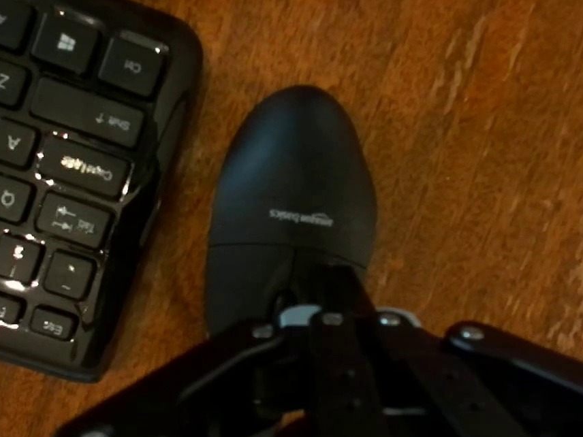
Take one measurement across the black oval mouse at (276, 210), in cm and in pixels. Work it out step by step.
Physical size ≈ 5.9 cm
Edges: (213, 206), (375, 218)
Size in the image = √((375 - 213)² + (218 - 206)²) = 162 px
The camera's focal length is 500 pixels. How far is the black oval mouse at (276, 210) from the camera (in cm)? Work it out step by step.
Depth = focal length · physical size / size in the image = 500 · 5.9 / 162 = 18.2 cm
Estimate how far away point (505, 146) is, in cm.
20.5
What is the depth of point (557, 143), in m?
0.206
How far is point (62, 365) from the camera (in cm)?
17.9
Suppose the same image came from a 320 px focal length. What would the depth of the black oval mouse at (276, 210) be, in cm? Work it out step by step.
Depth = focal length · physical size / size in the image = 320 · 5.9 / 162 = 11.7 cm
